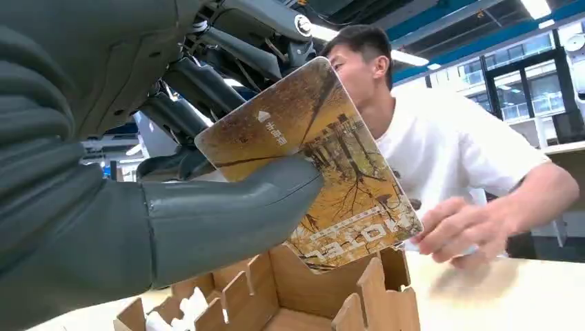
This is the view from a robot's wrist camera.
Q1. Depth estimate for the spot at pixel (306,271), please. (Unit: m) No need to be exact. Leave out the unit.
A1. 0.20

Q2. How far is the spot at pixel (314,278) from me, looking through this camera (m)? No need to be exact. Leave out the unit.
A2. 0.20

